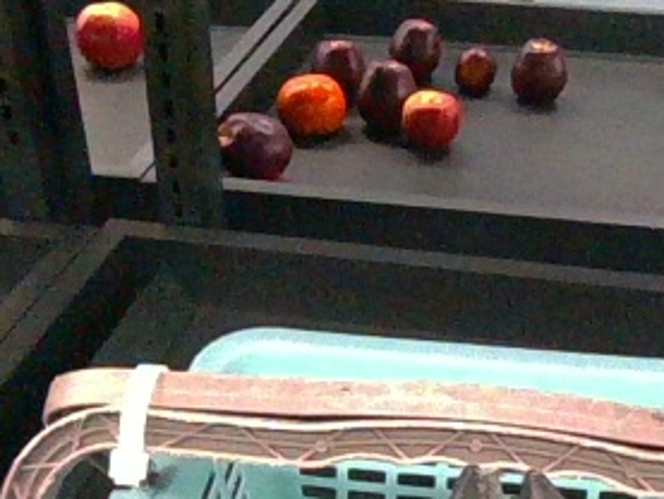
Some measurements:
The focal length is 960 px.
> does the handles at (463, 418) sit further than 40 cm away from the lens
No.
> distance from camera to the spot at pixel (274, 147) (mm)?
About 1107 mm.
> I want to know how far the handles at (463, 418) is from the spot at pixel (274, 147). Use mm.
About 857 mm.
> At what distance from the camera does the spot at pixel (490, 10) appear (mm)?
About 1544 mm.
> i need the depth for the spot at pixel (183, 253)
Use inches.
About 34.1 in.
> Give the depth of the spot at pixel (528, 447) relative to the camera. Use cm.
About 27.0 cm.
